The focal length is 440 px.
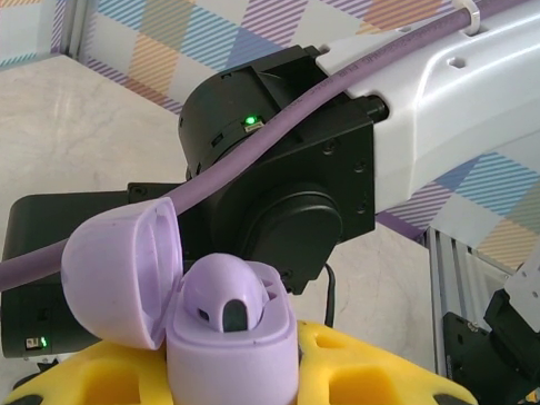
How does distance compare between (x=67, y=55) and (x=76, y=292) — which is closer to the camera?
(x=76, y=292)

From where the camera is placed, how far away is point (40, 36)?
71.7 centimetres

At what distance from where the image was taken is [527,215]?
2.400 feet

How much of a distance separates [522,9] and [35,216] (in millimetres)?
210

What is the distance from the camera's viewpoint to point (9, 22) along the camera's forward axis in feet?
2.080

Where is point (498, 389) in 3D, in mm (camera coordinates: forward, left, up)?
(464, -229, -188)

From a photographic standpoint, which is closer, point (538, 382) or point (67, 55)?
point (538, 382)

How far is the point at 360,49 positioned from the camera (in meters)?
0.177

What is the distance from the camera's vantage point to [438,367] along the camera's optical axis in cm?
51.3

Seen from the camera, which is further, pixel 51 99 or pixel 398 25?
pixel 398 25

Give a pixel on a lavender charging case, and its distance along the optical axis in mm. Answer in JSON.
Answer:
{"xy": [227, 365], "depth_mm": 58}

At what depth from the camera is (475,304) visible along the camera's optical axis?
2.120ft

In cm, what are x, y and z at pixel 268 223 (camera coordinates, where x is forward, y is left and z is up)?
(14.5, 0.1, -0.7)

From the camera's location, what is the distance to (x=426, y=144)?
0.170 meters

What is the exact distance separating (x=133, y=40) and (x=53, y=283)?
0.711m

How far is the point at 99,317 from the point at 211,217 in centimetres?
9.1

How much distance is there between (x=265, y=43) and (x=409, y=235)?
41.9 centimetres

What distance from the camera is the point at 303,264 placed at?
0.538ft
